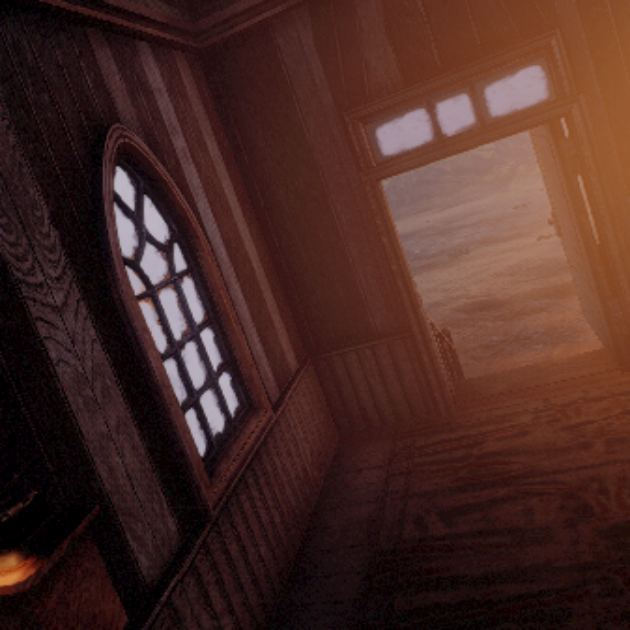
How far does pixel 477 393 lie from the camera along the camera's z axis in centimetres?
563

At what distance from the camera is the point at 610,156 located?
4.63 metres

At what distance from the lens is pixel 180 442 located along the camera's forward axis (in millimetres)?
3240

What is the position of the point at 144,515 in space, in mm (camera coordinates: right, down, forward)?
(-831, 956, 2927)

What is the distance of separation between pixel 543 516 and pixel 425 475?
1.03 meters

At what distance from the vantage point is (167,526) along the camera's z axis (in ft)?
10.1

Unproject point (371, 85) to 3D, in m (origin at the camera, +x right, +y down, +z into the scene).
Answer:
(0.45, -1.90, 4.83)

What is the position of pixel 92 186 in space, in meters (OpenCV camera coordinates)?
(-1.21, -0.70, 3.13)

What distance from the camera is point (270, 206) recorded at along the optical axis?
533 centimetres

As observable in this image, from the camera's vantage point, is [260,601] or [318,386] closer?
[260,601]

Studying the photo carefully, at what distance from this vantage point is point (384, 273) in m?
5.29

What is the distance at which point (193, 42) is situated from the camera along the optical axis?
481 cm

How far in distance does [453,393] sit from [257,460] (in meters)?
2.35

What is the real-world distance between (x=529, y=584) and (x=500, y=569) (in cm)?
20

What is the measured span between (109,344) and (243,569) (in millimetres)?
1586

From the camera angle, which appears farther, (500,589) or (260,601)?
(260,601)

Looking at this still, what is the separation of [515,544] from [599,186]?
8.91 feet

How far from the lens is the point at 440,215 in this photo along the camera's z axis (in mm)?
24977

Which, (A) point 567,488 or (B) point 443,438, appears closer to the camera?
(A) point 567,488

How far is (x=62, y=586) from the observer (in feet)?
5.92

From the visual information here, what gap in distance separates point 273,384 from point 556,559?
7.44 ft

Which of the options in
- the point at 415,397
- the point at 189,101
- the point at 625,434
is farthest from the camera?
the point at 415,397

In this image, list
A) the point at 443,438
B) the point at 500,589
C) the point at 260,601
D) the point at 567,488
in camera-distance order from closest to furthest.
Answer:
the point at 500,589
the point at 260,601
the point at 567,488
the point at 443,438
